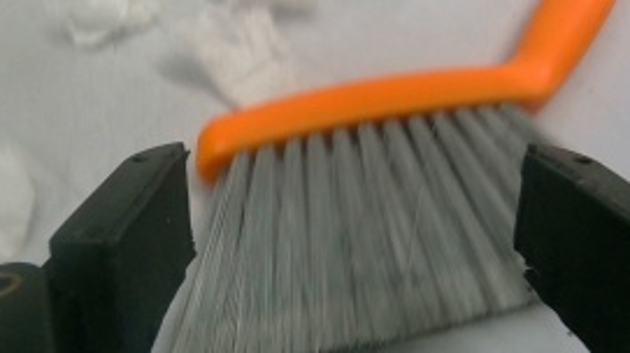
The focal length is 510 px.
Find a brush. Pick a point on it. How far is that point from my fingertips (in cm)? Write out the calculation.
Where the fingertips would meet: pixel (348, 177), depth ≈ 11.2 cm
Brush: pixel (359, 258), depth ≈ 13.8 cm
Forward = object depth - fingertip depth = 13.8 - 11.2 = 2.6 cm
Right of the fingertips ≈ 0.5 cm
Down from the fingertips ≈ 2.4 cm
Distance = √(forward² + right² + down²) = √(2.6² + 0.5² + 2.4²) = 3.6 cm
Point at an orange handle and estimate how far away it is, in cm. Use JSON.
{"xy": [524, 82], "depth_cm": 16.8}
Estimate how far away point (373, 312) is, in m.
0.131
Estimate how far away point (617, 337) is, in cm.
7.2
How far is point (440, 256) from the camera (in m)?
0.136
